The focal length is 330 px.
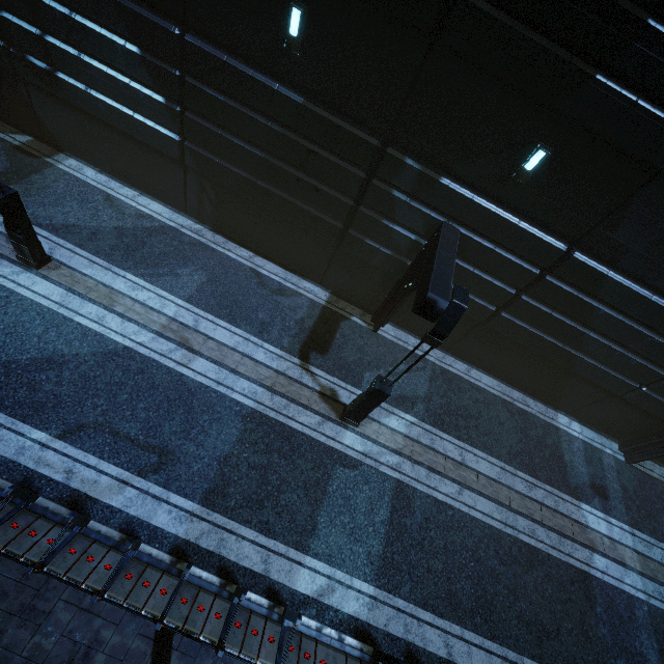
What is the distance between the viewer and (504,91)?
24.7 ft

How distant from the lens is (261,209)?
468 inches

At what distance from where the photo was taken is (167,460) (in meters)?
8.39

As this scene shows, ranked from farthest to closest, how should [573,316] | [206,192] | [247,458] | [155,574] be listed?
[206,192]
[573,316]
[247,458]
[155,574]

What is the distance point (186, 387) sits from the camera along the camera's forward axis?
31.3 ft

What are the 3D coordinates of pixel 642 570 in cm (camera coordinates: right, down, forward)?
(1059, 811, 1131)

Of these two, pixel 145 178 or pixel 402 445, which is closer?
pixel 402 445

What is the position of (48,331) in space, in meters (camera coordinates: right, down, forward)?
(-7.79, -0.01, 9.12)

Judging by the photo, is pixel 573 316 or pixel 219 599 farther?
pixel 573 316

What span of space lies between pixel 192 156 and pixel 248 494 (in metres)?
10.6

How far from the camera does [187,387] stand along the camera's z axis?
31.3 ft

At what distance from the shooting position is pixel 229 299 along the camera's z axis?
11734 mm

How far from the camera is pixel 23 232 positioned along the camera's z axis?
8984 millimetres

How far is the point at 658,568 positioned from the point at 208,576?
15.0 metres

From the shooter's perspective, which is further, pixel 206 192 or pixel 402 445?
pixel 206 192

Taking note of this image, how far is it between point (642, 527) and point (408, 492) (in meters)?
9.83

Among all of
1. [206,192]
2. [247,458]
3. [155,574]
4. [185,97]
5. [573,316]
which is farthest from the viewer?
[206,192]

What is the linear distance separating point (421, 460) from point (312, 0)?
1254cm

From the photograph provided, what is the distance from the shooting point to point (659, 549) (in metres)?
12.1

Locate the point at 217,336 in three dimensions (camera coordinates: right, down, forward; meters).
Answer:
(-3.73, 0.15, 10.80)

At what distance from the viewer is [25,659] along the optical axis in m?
5.95

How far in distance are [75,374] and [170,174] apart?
767 centimetres

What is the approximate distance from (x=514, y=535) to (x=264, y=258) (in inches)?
510
